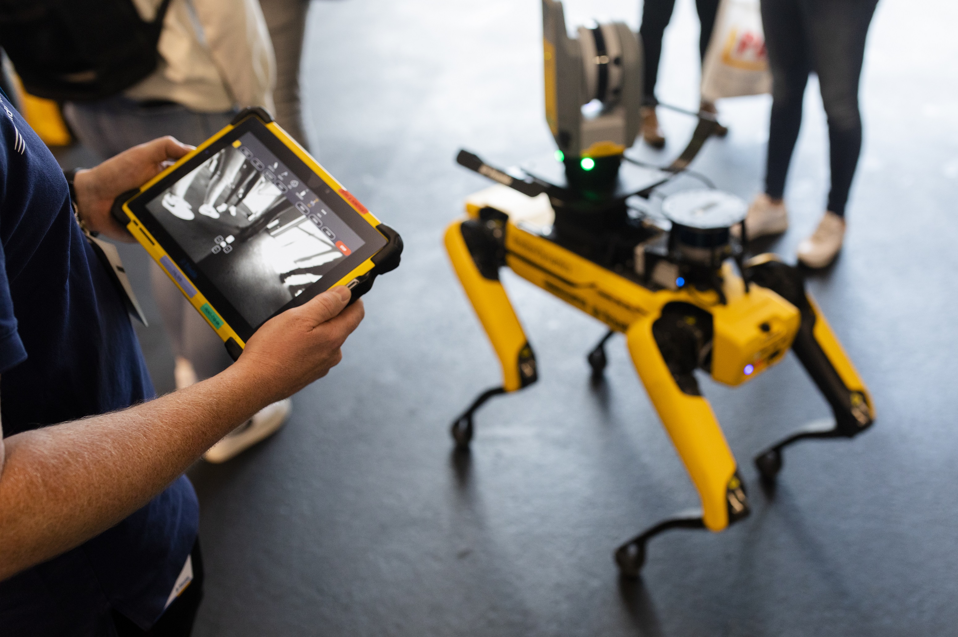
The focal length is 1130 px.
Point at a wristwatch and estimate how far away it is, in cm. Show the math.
Position in the image: (74, 200)
Opposite edges: (68, 170), (86, 234)
Span in pixels = sqrt((86 - 68)**2 + (234 - 170)**2) = 66 px
Real span ~ 7.0 cm
Depth = focal length * real span / span in pixels = 1130 * 7.0 / 66 = 119.8 cm
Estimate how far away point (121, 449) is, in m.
0.934
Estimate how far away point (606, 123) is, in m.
1.506
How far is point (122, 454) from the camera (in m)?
0.933
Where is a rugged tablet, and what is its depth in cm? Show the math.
Position in the image: (254, 229)
Opposite edges: (116, 203), (398, 258)
Span in pixels = sqrt((398 - 116)**2 + (258 - 203)**2) = 287 px
Real span ~ 29.1 cm
Depth = focal length * real span / span in pixels = 1130 * 29.1 / 287 = 114.6 cm
